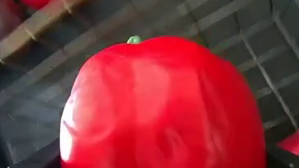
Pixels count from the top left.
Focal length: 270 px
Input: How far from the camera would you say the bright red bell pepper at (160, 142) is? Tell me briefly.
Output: 70 mm, roughly.
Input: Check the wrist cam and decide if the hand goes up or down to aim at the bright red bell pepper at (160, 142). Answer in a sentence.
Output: It's up.
